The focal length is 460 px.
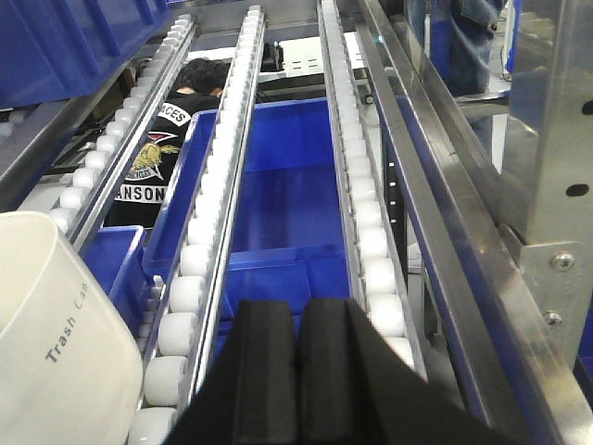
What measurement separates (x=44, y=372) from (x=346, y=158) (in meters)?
0.33

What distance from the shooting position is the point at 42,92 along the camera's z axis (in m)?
0.59

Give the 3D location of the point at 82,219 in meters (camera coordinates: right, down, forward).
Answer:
(-0.212, 0.012, 0.458)

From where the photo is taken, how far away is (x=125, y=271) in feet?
2.86

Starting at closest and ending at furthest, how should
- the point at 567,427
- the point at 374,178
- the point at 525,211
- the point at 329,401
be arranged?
1. the point at 329,401
2. the point at 567,427
3. the point at 525,211
4. the point at 374,178

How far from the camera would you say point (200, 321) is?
1.101ft

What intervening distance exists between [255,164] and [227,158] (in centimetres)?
52.7

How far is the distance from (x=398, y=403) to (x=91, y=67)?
63.1 cm

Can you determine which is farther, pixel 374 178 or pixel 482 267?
pixel 374 178

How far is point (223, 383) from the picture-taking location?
0.08m

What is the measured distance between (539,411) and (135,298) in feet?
2.64

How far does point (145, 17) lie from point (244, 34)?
164mm

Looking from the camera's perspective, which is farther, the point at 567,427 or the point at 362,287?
the point at 362,287

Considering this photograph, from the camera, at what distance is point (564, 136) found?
0.25 meters

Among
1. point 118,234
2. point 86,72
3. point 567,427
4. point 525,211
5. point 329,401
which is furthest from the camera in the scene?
point 118,234

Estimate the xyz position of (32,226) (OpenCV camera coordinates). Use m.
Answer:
(-0.145, 0.010, 0.254)

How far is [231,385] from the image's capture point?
0.08 meters

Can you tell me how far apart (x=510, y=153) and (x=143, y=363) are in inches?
11.02

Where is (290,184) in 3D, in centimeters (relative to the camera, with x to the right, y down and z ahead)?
(-1.4, -5.0, 96.5)

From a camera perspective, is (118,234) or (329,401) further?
(118,234)

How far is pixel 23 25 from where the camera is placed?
0.54 m

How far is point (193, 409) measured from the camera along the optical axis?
78 mm

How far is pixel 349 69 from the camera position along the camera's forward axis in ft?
2.11
